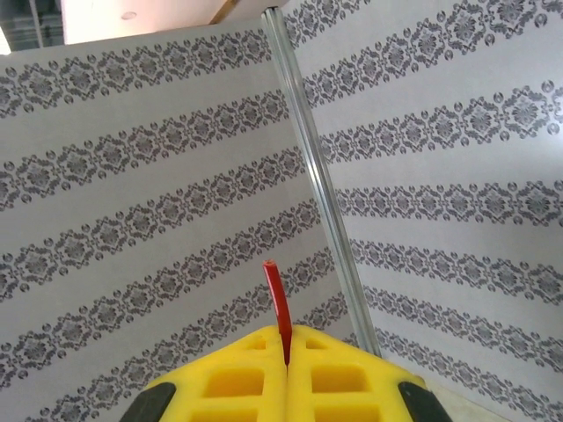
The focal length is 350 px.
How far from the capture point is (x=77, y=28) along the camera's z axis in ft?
10.275

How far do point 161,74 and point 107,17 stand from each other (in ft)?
10.414

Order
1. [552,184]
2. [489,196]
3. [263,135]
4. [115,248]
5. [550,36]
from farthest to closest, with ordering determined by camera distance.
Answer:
[263,135], [115,248], [489,196], [552,184], [550,36]

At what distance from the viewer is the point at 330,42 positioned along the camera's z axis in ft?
2.278

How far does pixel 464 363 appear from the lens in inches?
28.89

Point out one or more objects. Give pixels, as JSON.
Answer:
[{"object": "red cable", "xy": [276, 297]}]

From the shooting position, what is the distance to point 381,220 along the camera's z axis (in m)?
0.770

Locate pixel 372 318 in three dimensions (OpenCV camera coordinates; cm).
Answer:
(24.7, 28.3, 94.0)

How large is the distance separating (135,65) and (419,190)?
0.581 m

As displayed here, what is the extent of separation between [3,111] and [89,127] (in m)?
0.120

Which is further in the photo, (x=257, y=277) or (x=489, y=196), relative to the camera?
(x=257, y=277)

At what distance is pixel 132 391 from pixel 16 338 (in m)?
0.225

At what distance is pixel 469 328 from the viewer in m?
0.687

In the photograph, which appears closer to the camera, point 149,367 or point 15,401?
point 15,401

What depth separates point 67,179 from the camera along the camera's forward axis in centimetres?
58.9

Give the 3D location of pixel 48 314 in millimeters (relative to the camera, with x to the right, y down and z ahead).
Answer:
(-397, 170, 584)

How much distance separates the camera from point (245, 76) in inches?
29.66

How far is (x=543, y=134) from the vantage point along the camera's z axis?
463 millimetres
